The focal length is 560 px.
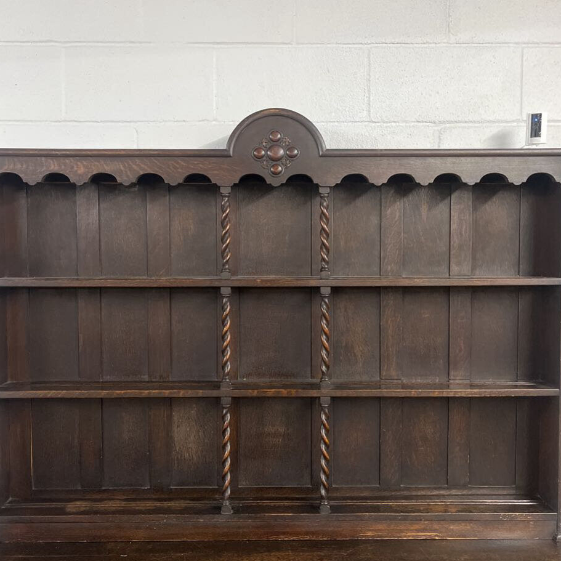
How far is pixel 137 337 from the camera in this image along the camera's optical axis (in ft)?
6.05

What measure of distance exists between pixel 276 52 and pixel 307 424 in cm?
124

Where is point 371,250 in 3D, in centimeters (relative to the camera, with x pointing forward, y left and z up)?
(184, -30, 10)

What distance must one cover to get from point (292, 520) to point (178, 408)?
0.51 metres

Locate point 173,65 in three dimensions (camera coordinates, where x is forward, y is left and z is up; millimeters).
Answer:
(1861, 355, 716)

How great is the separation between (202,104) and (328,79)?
1.41ft

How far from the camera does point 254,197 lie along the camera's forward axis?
183 centimetres

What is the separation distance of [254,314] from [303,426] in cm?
41

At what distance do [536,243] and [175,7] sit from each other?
1.42 m

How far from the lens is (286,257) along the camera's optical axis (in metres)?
1.84

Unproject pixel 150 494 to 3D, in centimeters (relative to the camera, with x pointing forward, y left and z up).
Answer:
(182, 42, -70)

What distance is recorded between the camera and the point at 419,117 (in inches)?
73.5

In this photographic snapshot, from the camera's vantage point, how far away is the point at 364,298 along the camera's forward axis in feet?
6.06

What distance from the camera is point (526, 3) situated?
1.87 meters

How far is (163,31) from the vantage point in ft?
6.09

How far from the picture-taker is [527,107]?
73.8 inches

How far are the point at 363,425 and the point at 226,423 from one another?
47cm

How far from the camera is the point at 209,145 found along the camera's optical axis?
1862 millimetres
